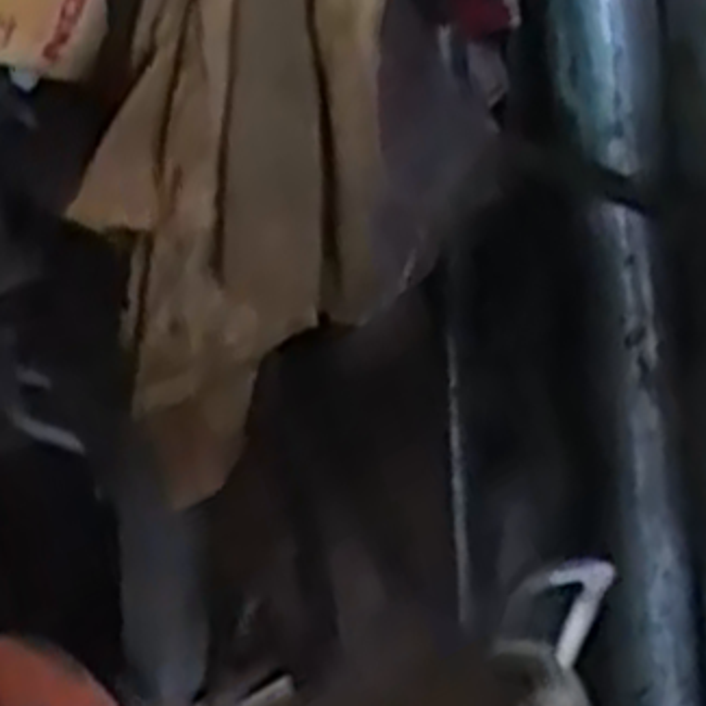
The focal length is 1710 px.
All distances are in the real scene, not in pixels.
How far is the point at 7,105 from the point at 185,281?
0.23 m

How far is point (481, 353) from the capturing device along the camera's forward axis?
4.386 ft

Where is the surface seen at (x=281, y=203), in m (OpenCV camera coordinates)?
(-0.040, -0.085, 0.967)

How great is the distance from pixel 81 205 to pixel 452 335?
0.39 meters

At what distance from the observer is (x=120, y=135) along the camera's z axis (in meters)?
0.98

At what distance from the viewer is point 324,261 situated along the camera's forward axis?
0.98m

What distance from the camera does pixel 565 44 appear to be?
1.21 metres

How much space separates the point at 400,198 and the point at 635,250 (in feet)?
0.95

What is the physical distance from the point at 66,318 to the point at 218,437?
434mm

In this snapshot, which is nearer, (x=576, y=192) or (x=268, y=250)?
(x=268, y=250)

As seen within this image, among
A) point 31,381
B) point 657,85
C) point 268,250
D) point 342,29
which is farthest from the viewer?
point 31,381

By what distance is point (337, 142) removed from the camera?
3.019ft

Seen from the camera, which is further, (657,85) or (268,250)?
(657,85)

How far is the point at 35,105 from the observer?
3.926ft

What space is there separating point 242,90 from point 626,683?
65.2 centimetres

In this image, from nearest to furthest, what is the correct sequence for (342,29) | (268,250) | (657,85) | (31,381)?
(342,29) < (268,250) < (657,85) < (31,381)

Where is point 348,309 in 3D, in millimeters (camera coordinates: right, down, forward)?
(-3, -26, 1008)

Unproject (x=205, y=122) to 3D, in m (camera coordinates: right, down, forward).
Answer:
(-0.082, -0.128, 0.949)

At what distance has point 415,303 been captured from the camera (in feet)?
3.54

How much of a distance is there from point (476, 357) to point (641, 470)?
150mm

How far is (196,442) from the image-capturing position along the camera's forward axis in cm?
107.4

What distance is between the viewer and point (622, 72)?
1.20m

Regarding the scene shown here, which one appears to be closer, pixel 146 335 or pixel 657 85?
pixel 146 335
